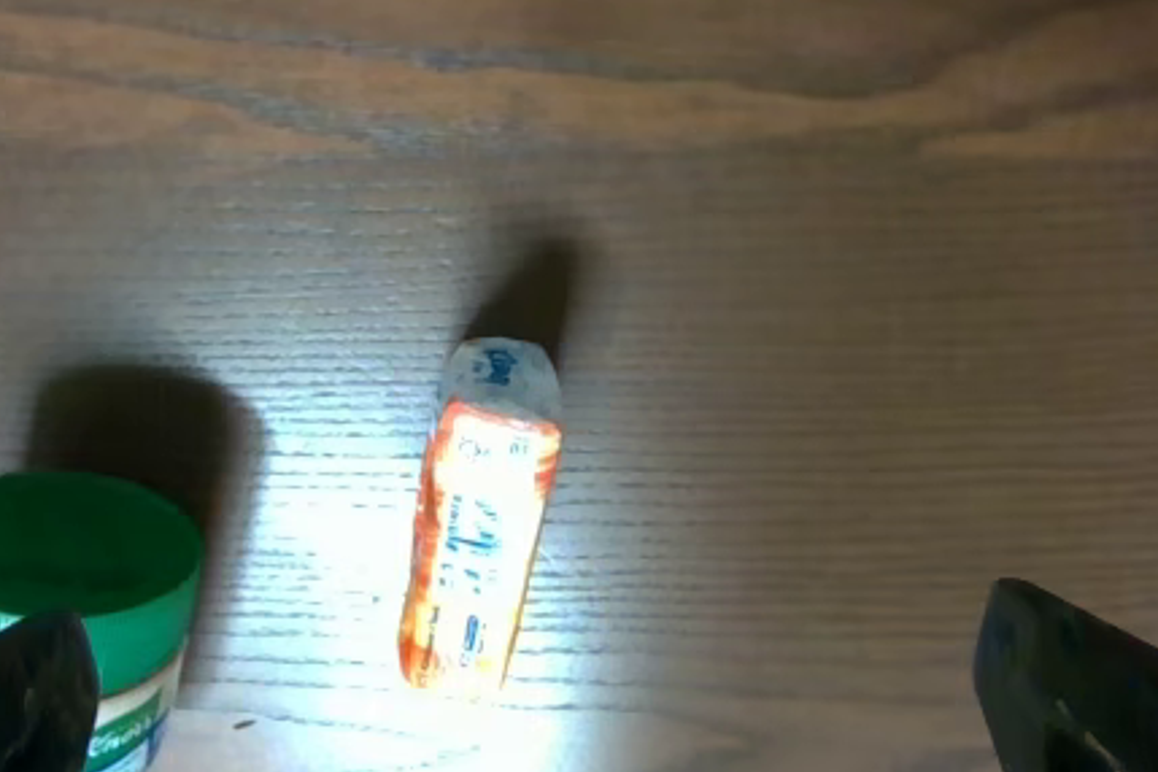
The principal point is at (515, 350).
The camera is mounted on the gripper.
(1) Determine the 3D coordinates of the orange packet in the camera frame, defined as x right, y down, z forward, and express them in mm.
Solution: (-5, 24, 186)
(2) What are the coordinates, in mm, of the green-lidded jar in a camera-centered frame with axes x right, y down, z forward?
Solution: (-114, 46, 211)
